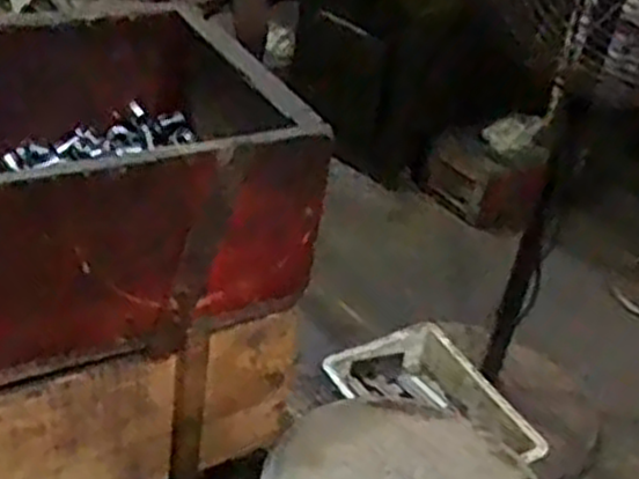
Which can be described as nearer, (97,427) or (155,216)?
(155,216)

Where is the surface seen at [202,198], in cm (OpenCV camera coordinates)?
(-7.7, -2.7, 58.8)

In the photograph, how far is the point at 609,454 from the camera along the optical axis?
185.2cm

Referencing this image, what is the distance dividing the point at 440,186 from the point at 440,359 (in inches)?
69.07

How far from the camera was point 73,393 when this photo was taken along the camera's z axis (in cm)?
62.8

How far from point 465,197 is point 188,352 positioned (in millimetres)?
1980

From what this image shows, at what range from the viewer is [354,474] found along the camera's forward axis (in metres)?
0.598

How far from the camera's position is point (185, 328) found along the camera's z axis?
63.8 centimetres

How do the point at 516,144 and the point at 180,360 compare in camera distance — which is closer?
the point at 180,360

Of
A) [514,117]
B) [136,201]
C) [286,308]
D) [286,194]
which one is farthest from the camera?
[514,117]

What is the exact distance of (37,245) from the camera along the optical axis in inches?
21.20

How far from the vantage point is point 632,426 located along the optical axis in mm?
1898

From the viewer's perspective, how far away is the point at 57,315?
578 millimetres

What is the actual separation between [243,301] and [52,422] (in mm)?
161

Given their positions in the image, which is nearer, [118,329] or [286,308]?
[118,329]

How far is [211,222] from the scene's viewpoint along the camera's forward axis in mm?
605

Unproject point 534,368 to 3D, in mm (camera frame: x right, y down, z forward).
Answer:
(440, 266, 1901)

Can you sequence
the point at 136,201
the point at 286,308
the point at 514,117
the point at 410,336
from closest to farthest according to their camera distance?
the point at 136,201, the point at 286,308, the point at 410,336, the point at 514,117

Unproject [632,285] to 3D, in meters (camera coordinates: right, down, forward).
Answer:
(0.762, 0.112, 2.274)

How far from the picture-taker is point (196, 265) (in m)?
0.619

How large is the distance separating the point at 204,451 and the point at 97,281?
215mm

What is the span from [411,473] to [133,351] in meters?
0.209

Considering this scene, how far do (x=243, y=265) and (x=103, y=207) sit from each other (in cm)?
12.9
